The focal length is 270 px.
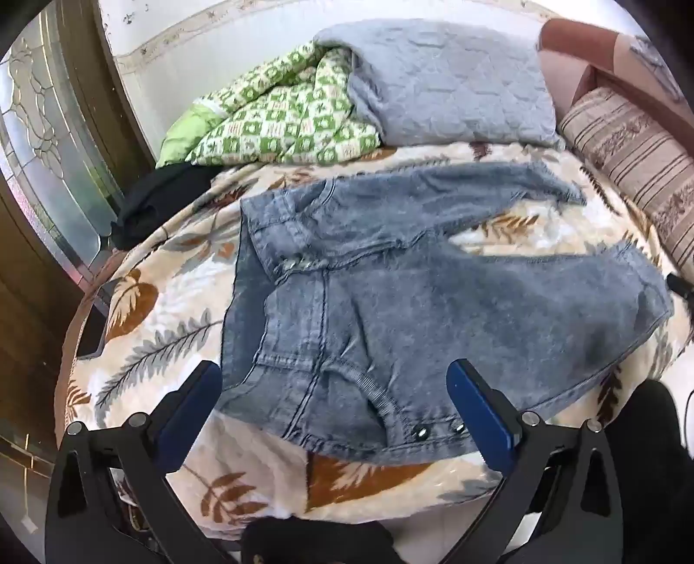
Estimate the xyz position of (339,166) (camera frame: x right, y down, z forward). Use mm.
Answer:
(11, -243, 514)

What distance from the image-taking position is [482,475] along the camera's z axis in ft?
0.54

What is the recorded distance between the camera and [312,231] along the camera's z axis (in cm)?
35.3

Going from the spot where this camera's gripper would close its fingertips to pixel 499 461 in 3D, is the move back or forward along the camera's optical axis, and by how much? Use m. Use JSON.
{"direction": "back", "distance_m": 0.075}

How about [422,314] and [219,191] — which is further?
[219,191]

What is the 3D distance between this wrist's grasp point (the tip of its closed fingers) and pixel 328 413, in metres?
0.09

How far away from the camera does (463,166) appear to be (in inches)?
14.74

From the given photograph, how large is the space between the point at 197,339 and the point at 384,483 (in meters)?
0.26

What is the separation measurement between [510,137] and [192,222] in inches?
30.53

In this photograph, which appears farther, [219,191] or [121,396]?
[219,191]

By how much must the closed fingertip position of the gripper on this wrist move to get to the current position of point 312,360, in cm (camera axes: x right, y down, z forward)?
(-1.9, 3.2, 9.5)

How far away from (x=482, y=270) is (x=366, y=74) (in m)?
0.49

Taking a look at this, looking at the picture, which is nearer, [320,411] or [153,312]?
[320,411]

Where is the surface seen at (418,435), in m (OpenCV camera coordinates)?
(0.066, 0.120, 0.178)

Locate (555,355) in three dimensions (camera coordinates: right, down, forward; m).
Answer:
(0.214, 0.069, 0.185)

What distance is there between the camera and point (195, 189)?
498 mm

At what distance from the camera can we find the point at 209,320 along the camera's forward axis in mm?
306

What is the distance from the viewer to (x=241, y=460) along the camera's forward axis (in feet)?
0.64

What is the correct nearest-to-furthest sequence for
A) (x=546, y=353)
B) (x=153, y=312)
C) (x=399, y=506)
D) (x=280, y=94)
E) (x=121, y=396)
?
(x=399, y=506)
(x=546, y=353)
(x=121, y=396)
(x=153, y=312)
(x=280, y=94)

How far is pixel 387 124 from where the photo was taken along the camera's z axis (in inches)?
19.43

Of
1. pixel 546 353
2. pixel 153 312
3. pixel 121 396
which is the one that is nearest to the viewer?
pixel 546 353

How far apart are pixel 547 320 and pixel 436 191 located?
25.2cm

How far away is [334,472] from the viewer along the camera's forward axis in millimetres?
184

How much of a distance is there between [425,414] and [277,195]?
1.183 ft

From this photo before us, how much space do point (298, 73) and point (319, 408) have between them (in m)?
0.70

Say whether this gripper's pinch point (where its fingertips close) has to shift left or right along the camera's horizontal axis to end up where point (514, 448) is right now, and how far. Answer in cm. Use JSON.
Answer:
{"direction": "right", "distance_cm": 5.2}

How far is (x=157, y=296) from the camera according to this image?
344mm
